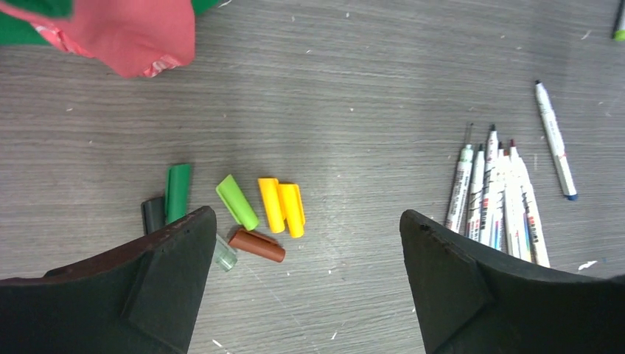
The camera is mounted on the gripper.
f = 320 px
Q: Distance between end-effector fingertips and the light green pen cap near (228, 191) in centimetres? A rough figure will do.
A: 9
